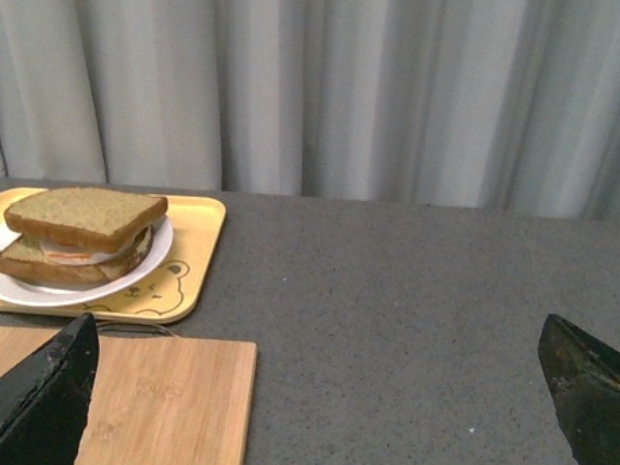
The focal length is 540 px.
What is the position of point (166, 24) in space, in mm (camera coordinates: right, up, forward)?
(-165, 240, 596)

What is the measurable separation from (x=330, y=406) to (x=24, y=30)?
1.759 feet

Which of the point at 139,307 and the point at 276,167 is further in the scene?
the point at 276,167

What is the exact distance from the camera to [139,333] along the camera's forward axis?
49.1 cm

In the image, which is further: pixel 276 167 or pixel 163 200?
pixel 276 167

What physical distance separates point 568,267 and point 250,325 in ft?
1.183

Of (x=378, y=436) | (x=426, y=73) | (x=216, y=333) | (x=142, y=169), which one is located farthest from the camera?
(x=142, y=169)

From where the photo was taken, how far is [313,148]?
728mm

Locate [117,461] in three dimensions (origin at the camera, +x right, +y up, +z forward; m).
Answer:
(-0.134, -0.160, 0.369)

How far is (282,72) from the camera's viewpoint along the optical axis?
2.084ft

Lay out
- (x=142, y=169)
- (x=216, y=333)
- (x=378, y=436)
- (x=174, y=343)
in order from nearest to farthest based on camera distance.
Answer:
1. (x=378, y=436)
2. (x=174, y=343)
3. (x=216, y=333)
4. (x=142, y=169)

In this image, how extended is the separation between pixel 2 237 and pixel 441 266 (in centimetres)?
48.7

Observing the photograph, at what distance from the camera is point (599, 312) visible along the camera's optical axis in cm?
55.6

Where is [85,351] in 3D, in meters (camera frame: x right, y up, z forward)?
(-0.039, -0.021, 0.091)

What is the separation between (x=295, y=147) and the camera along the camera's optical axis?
0.702m

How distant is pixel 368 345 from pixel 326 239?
178 millimetres

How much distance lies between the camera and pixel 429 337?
1.674ft

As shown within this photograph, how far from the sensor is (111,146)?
2.323ft

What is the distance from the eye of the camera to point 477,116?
0.667m

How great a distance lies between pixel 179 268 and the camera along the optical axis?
57.4cm

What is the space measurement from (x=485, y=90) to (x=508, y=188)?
0.526ft

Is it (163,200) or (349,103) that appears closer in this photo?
(163,200)

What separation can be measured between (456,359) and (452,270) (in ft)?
0.443
